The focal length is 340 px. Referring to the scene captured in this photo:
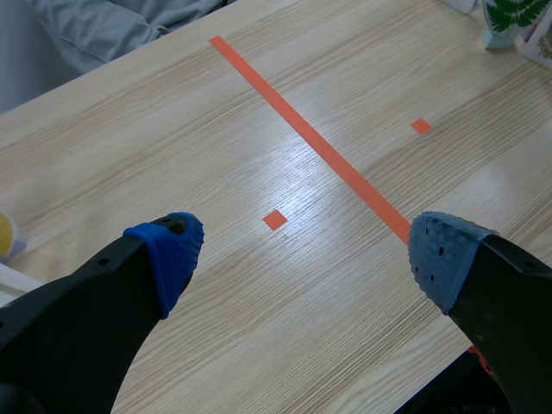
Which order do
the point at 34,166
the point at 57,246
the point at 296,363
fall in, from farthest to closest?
1. the point at 34,166
2. the point at 57,246
3. the point at 296,363

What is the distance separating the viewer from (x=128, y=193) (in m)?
0.407

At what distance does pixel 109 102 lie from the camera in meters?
0.486

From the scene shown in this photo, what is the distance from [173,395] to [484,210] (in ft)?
1.172

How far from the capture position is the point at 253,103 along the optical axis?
459 mm

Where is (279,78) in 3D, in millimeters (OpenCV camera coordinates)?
(0, -192, 477)

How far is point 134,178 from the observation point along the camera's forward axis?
1.370 ft

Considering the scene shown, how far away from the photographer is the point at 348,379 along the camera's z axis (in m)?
0.293

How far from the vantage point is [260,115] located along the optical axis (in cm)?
44.8

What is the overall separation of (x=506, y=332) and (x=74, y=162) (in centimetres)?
49.1

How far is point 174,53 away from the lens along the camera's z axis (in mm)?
524

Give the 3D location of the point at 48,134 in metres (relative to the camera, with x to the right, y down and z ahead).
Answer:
(-0.322, -0.112, 0.468)

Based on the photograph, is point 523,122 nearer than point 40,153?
Yes

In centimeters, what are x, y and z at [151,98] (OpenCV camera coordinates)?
(-18.3, -16.6, 48.2)

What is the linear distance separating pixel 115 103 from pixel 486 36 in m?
0.527

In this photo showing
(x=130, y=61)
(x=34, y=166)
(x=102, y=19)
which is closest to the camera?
(x=34, y=166)

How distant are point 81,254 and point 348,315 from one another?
0.295m

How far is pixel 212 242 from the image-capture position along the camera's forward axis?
366 millimetres

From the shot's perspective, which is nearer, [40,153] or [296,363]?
[296,363]

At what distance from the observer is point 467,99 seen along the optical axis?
0.429 meters

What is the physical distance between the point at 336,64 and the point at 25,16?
75.4 cm

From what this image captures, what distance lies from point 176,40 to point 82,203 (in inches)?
12.14

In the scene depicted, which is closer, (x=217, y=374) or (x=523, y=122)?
(x=217, y=374)
